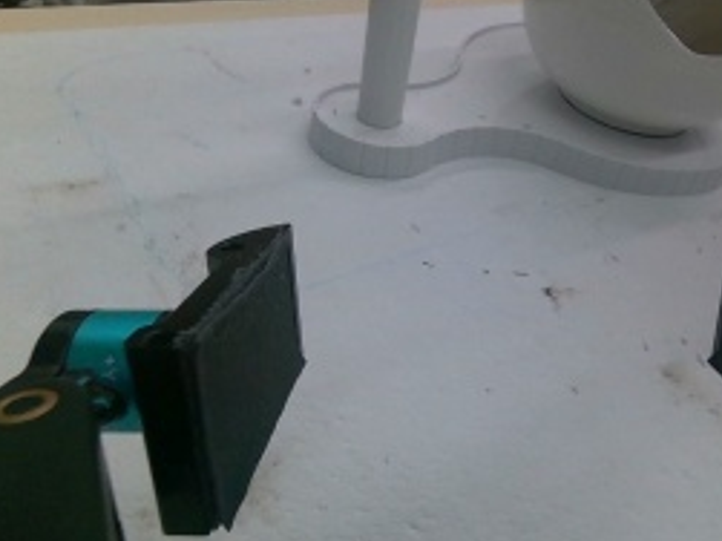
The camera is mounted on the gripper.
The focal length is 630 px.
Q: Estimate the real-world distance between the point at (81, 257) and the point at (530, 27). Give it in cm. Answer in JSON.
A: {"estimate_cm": 22.1}
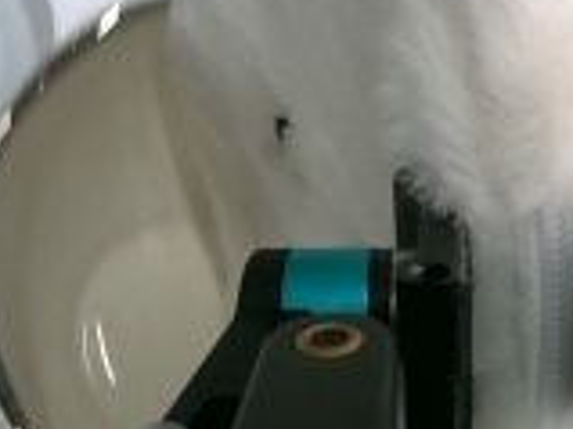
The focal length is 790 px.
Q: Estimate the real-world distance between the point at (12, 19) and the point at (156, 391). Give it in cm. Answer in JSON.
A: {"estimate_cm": 12.2}
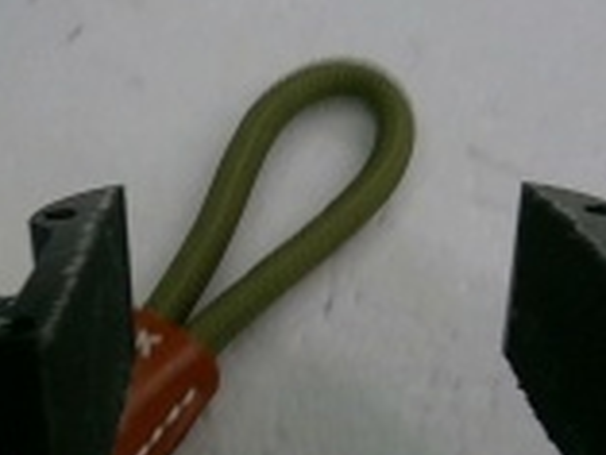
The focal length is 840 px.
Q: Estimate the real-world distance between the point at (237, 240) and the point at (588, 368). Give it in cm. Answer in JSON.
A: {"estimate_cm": 7.4}
